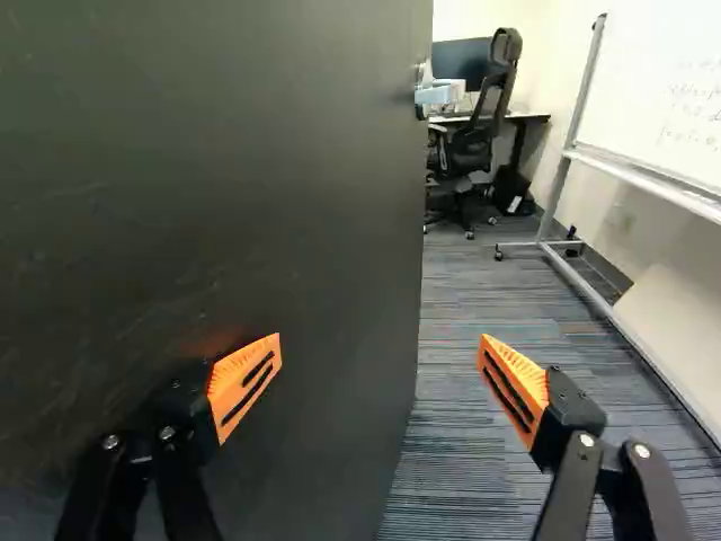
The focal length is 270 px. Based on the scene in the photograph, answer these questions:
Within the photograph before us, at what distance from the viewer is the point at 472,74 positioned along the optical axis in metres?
2.167

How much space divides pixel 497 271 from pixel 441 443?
1.176 meters

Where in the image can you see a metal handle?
(424,97)

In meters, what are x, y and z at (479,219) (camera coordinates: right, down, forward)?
(0.981, -0.567, 2.415)

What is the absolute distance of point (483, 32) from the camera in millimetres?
2281

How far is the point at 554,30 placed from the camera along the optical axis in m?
2.013

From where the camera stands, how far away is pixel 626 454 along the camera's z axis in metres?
0.100

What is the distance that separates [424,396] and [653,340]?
3.193 ft

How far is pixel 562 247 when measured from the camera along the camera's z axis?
1.787m

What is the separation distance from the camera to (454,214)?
2.496 m

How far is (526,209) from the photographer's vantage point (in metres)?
2.387

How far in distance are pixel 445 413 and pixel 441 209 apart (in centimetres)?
200.4

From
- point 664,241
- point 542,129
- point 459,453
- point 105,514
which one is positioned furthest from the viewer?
point 542,129

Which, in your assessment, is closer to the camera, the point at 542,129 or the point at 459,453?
the point at 459,453

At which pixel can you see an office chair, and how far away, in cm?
[473, 135], 179.2 cm

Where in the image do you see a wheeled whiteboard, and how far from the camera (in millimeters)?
(631, 170), 1064 millimeters

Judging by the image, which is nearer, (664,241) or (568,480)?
(568,480)

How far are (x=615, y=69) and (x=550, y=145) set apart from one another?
1.102 metres

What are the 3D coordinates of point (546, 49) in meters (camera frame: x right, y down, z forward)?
(1.434, -1.892, 2.132)

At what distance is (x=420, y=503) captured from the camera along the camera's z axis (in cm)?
78.4

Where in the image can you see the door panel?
(225, 170)
